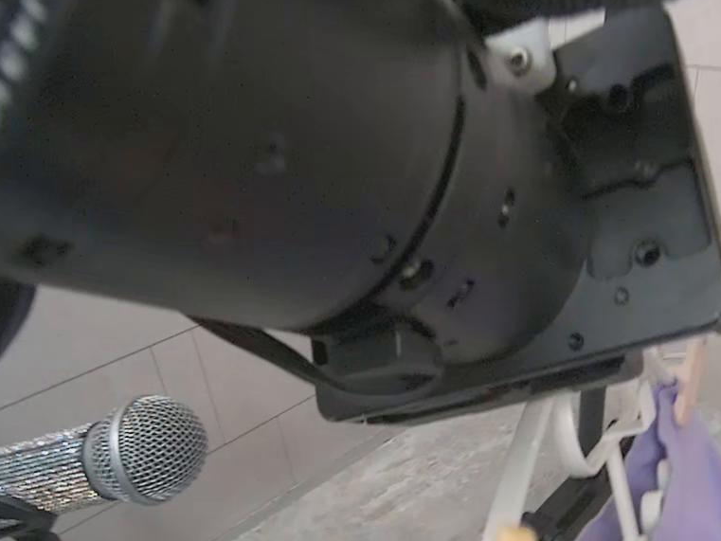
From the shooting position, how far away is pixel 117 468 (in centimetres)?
31.7

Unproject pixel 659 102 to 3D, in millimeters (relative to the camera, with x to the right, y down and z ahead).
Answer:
(62, -32, 128)

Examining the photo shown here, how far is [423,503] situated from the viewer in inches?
23.37

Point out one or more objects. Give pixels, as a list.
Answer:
- white hanger (513, 480)

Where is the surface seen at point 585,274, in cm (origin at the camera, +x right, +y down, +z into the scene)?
(4.8, 0.1, 13.1)

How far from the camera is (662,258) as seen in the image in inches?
4.86

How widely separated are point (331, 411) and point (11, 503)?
261 millimetres

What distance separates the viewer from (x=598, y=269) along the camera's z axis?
0.428ft

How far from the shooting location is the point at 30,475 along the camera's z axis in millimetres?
335

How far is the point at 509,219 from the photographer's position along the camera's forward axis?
11.1 cm

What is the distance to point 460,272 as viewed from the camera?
0.354 feet

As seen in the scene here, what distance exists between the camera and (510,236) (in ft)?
0.369
